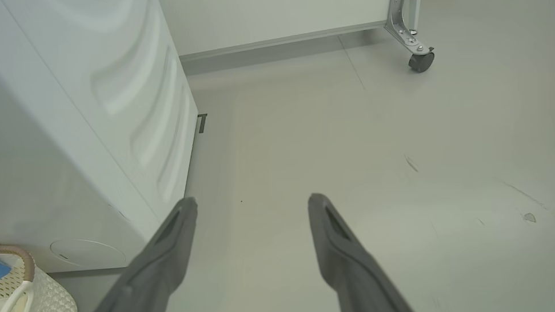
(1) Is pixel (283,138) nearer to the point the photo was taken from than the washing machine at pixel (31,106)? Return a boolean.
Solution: False
